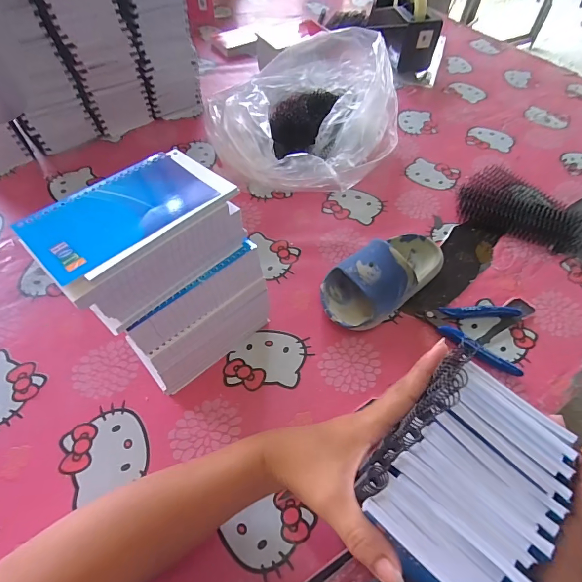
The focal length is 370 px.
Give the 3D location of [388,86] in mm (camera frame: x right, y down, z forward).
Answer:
(150, -313, 570)

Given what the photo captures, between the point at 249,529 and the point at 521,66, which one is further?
the point at 521,66

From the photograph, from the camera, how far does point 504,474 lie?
8.37 inches

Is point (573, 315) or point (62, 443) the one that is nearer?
point (62, 443)

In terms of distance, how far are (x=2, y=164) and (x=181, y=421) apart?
19.62 inches

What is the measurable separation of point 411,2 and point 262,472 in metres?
0.929

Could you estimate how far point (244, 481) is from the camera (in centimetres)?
25.8

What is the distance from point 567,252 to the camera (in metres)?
0.494

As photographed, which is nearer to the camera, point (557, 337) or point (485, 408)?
point (485, 408)

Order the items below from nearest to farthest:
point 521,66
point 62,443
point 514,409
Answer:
point 514,409, point 62,443, point 521,66

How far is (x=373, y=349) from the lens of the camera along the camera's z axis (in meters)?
0.404

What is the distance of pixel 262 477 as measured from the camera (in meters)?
0.257

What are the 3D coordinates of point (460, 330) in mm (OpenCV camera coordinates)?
(194, 45, 417)

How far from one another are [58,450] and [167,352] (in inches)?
5.45

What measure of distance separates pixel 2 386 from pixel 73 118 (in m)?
0.424

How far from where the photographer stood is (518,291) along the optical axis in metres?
0.459

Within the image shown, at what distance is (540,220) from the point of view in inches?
20.64

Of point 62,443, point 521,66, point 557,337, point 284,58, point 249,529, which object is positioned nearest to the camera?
point 249,529

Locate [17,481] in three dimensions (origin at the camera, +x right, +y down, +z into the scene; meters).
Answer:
(-0.239, 0.167, 0.320)

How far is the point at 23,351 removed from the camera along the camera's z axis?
0.394 metres

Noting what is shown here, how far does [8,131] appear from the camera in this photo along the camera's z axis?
54.8 centimetres

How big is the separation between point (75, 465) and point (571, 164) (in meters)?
0.819

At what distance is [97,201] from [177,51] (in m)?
0.456
